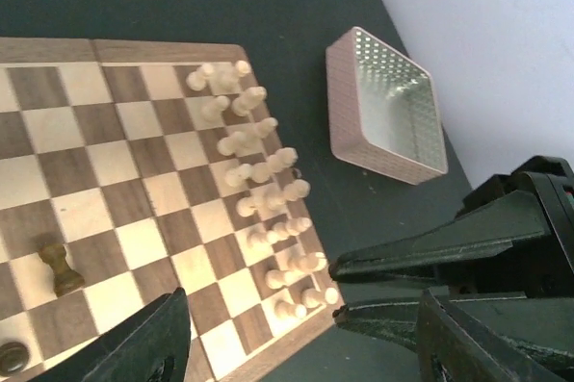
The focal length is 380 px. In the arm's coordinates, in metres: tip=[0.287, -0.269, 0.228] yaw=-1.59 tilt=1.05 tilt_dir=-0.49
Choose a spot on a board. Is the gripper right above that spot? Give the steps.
Board: at (109, 167)
Going straight down, the gripper lands at: (113, 339)
Offset right in the picture ≈ -0.026 m
Offset up in the picture ≈ 0.112 m
Picture right, in the arm's axes = (cos(yaw), sin(yaw)) = (cos(-1.59), sin(-1.59)) = (-0.019, -1.000)
Picture up, in the arm's axes = (-sin(yaw), cos(yaw)) = (1.000, -0.019)
Move = offset right * picture right + offset up * picture up = -0.026 * (-0.019, -1.000) + 0.112 * (1.000, -0.019) = (0.112, 0.024) m
New position = tip + move = (0.287, -0.269) + (0.112, 0.024) = (0.399, -0.245) m
Distance to move = sqrt(0.112^2 + 0.024^2) = 0.115 m
Lined up (within 0.02 m)? 0.115 >= 0.02, so no
